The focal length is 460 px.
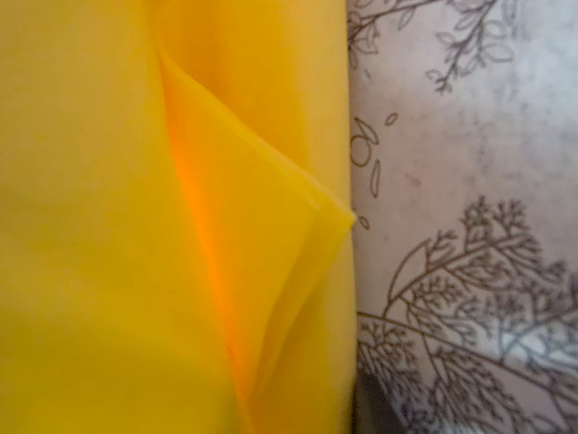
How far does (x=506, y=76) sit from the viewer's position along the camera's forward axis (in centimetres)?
7.2

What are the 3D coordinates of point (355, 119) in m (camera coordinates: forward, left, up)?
(0.095, -0.014, 0.020)

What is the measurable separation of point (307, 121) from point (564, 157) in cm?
4.4

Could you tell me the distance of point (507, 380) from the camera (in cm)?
8.1

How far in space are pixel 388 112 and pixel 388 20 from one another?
0.055 ft

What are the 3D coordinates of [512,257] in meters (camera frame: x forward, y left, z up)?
(0.077, -0.036, -0.006)

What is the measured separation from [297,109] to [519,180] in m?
0.041

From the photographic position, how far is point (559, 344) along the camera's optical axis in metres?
0.074

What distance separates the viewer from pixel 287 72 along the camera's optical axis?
8.8 cm

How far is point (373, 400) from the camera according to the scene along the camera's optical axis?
0.091 metres

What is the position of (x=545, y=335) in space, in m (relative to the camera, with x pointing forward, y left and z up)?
(0.075, -0.040, -0.017)

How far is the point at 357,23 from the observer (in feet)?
0.301

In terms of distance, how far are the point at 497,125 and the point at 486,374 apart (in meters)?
0.040

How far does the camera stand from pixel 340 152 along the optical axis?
9.2cm

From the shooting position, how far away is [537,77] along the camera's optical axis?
0.069 metres

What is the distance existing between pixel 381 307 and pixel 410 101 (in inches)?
1.54

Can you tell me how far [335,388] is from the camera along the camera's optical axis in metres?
0.094
